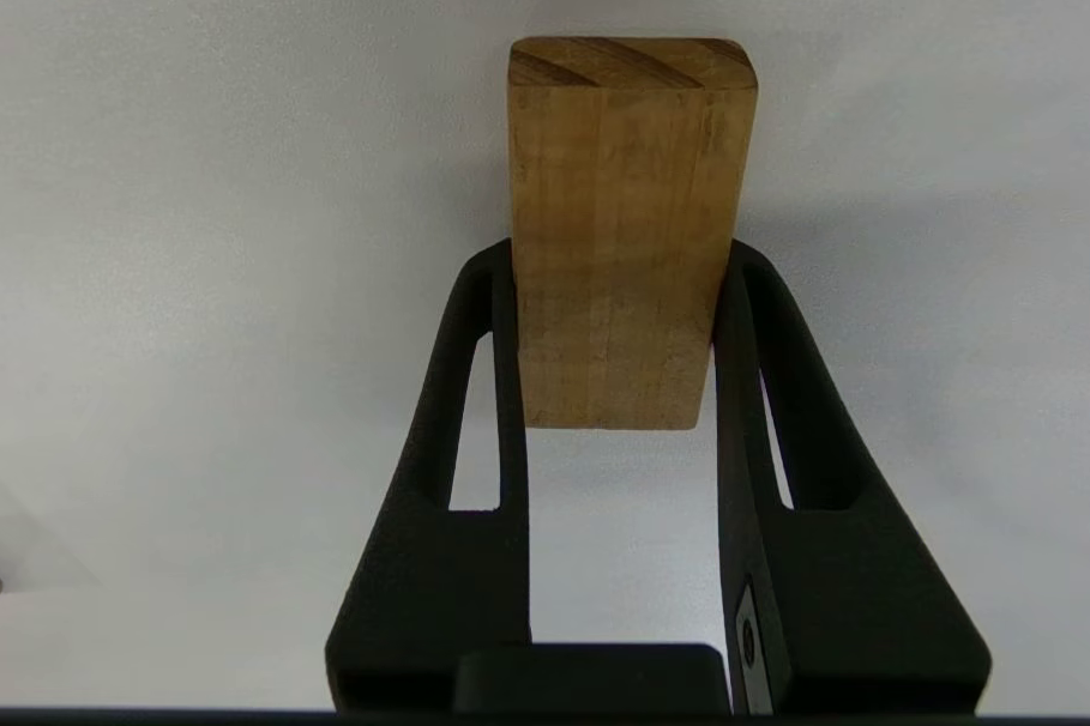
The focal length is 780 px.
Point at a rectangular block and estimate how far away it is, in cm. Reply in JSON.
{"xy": [631, 107], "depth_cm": 10.7}
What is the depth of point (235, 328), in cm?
16.3
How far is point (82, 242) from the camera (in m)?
0.150
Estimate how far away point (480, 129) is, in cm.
13.4
